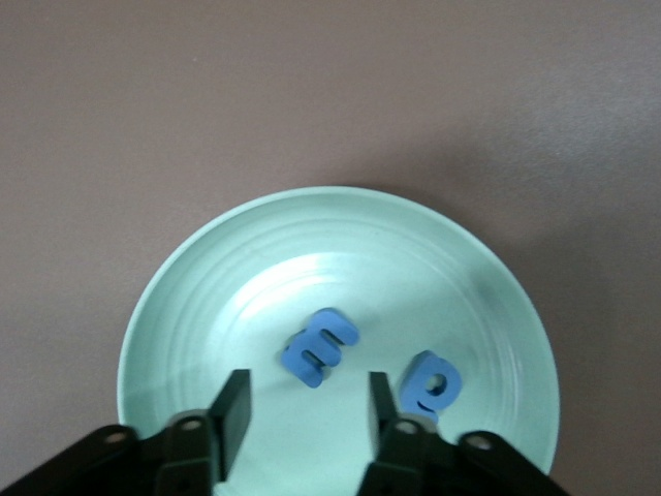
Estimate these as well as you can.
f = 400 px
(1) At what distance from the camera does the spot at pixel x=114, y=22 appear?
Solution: Around 20.1 cm
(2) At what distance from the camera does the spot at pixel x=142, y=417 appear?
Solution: Around 19.4 cm
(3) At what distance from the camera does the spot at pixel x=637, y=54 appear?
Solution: Around 18.4 cm
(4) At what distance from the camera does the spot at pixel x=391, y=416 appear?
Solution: Around 12.3 cm
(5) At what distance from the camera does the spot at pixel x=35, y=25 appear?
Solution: Around 20.5 cm
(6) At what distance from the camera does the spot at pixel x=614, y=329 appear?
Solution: Around 19.4 cm
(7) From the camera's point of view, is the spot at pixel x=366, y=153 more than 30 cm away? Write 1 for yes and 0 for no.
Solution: 0
